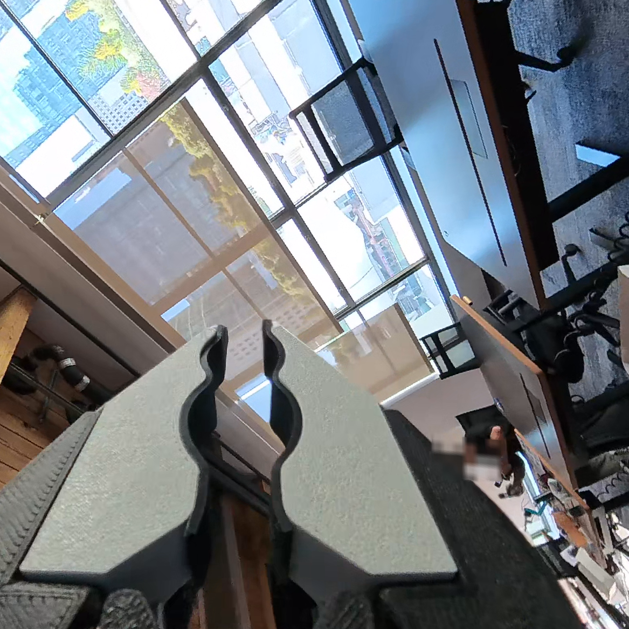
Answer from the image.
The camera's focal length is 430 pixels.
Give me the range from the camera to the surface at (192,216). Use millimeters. Approximately 3541 millimeters.
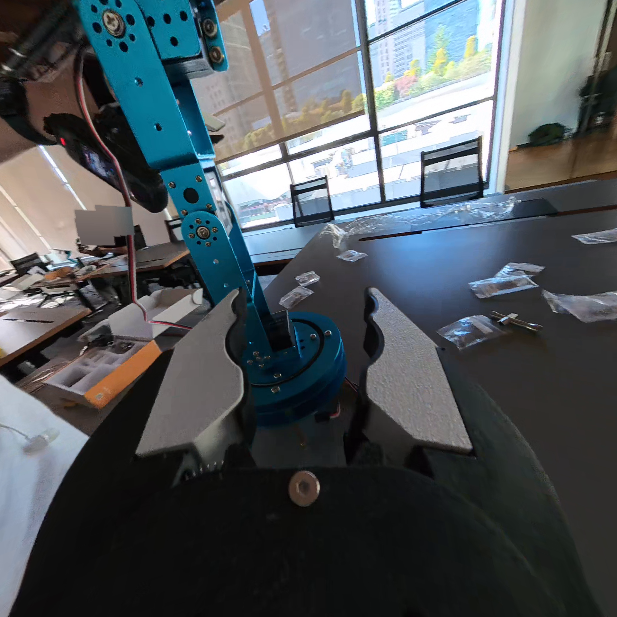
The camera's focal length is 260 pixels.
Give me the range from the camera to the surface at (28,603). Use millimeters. Approximately 40 millimeters.
